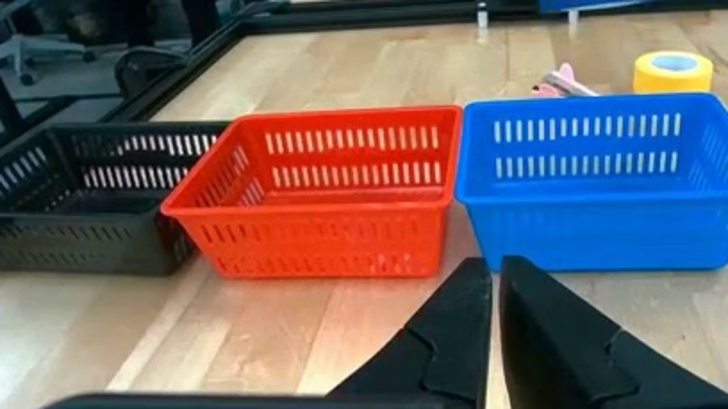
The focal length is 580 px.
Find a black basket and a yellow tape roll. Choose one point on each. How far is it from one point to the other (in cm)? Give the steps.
Black basket: pixel (81, 231), depth ≈ 31.9 cm
Yellow tape roll: pixel (668, 70), depth ≈ 44.2 cm
Gap in the image plane ≈ 39.2 cm
Depth gap = 44.2 - 31.9 = 12.3 cm
Total distance = sqrt(gap in the image plane^2 + depth gap^2) = sqrt(39.2^2 + 12.3^2) = 41.1 cm
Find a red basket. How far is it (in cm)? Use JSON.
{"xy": [330, 184], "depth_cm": 40.4}
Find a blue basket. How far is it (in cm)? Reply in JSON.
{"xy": [648, 177], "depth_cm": 37.9}
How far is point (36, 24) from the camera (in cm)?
351.1
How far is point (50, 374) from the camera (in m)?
0.284
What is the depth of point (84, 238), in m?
0.322
